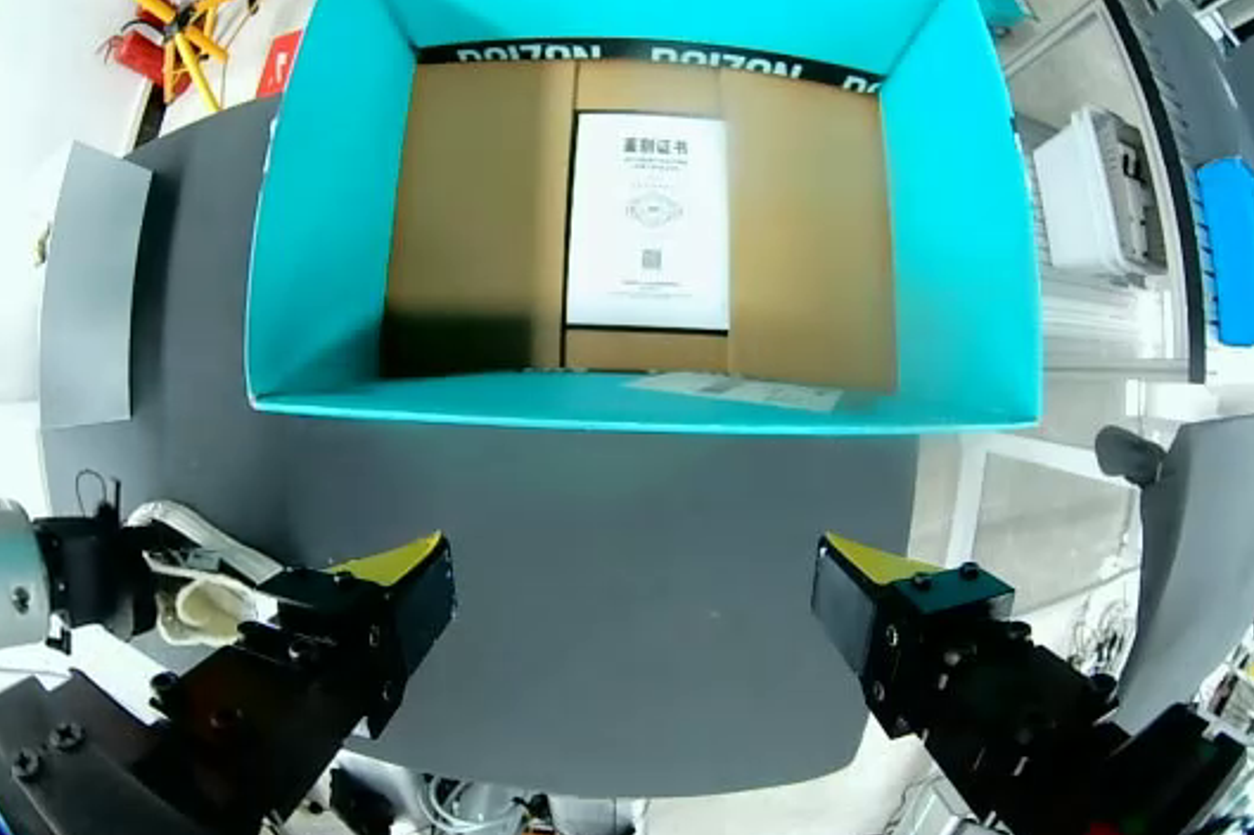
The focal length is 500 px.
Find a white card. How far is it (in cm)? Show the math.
Location: (648, 257)
Endpoints: (571, 218), (725, 224)
Apparent span = √((725 - 571)² + (224 - 218)²) = 154 px
Actual span ≈ 11.1 cm
Depth = focal length × actual span / apparent span = 500 × 11.1 / 154 = 36.0 cm
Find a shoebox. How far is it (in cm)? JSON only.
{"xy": [591, 200], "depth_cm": 34.5}
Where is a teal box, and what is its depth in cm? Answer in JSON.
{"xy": [401, 8], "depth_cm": 26.2}
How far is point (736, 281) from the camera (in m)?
0.346
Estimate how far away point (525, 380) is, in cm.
29.8
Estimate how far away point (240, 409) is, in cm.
34.9
